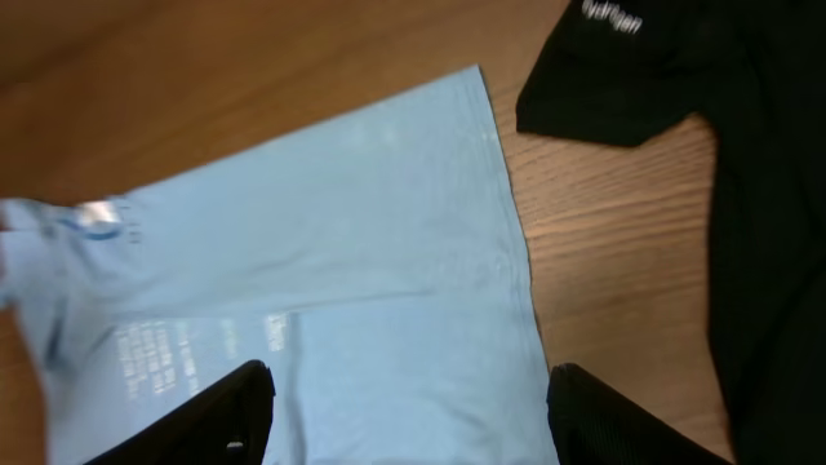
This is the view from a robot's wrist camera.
How much left-right adjustment before the fingers are lined up with the sleeve at <633, 57>? Give it in mm. A rough figure will do.
=> right: 167
How far ahead, along the approach direction, is the sleeve at <633, 57> from the gripper fingers? Give it in mm. A rough figure will do. Just the number.
=> 269
